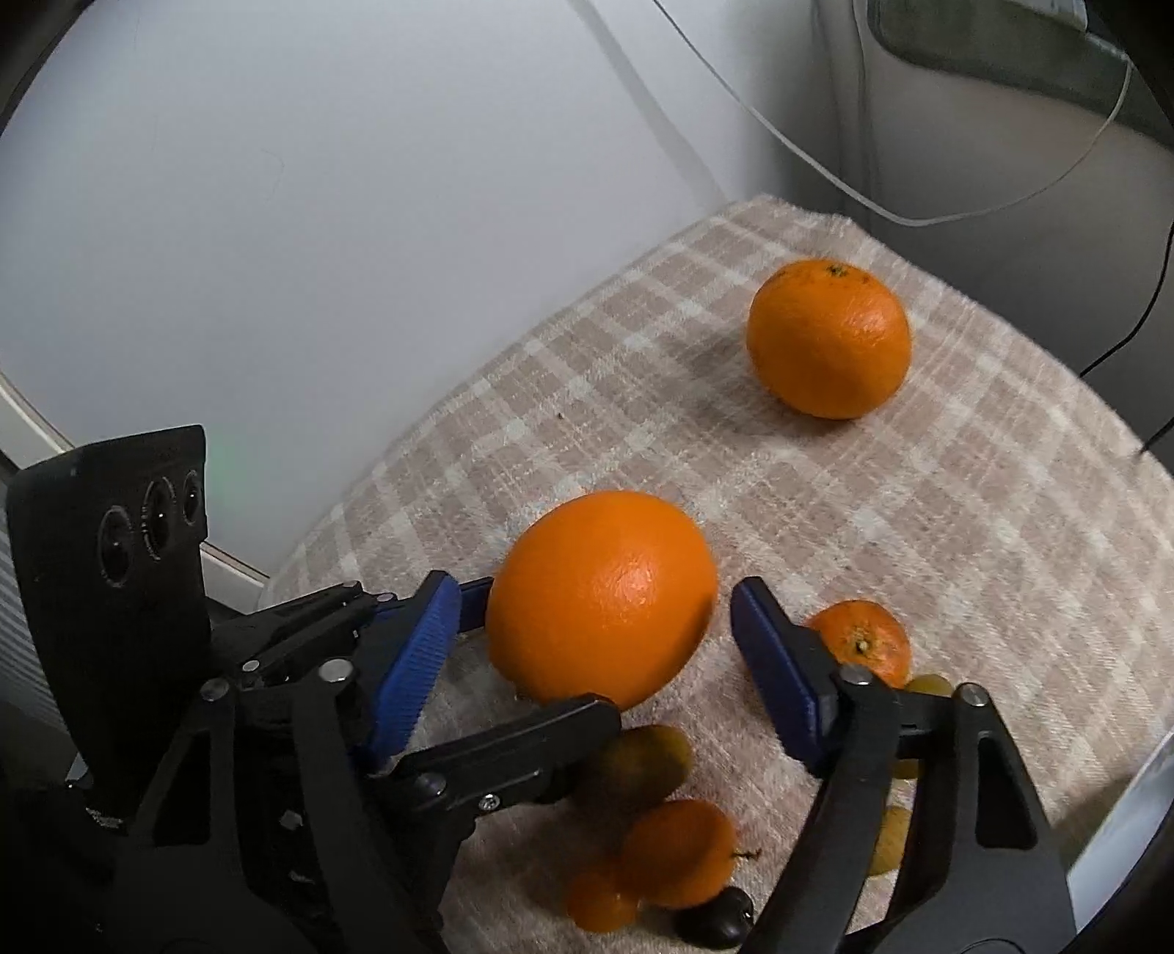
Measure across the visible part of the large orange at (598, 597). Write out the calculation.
Physical size ≈ 6.4 cm
Edge pixels: (491, 589), (713, 606)
Size in the image = √((713 - 491)² + (606 - 589)²) = 223 px
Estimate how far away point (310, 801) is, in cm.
4.0
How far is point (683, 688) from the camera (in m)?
0.138
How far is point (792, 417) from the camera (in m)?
0.181
